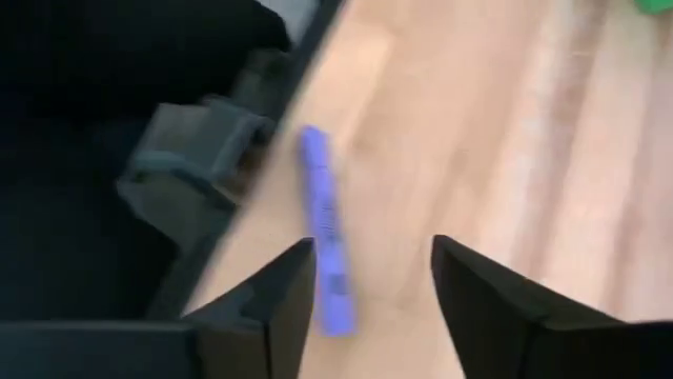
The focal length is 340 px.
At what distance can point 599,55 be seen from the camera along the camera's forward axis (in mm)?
235

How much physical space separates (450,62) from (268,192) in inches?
5.83

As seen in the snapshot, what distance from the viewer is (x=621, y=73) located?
232 millimetres

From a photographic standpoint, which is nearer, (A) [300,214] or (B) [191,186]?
(B) [191,186]

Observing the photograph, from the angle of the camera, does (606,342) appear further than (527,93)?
No

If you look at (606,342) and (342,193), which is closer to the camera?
(606,342)

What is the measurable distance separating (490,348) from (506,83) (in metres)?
0.204

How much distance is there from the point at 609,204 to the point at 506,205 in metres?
0.065

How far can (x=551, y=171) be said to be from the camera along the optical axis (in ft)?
0.694

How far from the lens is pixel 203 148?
152 millimetres

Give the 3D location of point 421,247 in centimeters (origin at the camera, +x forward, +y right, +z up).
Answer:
(19.6, 4.8, -3.3)

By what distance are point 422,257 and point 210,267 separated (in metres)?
0.119

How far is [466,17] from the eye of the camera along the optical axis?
0.239 m

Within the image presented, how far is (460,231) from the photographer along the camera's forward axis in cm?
19.9

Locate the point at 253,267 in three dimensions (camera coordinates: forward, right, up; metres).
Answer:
(0.190, -0.047, -0.043)

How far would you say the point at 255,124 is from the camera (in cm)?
16.2

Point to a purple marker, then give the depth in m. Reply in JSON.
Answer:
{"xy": [323, 237], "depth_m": 0.182}

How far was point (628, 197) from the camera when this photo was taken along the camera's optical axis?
0.209 metres

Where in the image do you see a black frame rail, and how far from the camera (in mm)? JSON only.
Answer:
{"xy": [304, 65], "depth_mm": 224}
